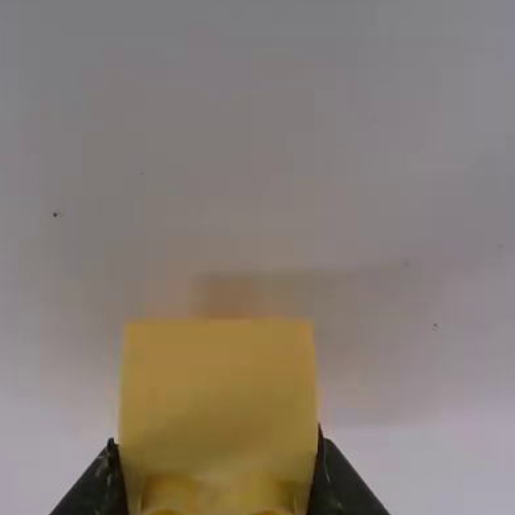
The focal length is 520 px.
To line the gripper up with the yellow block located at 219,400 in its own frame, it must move two centimetres up.
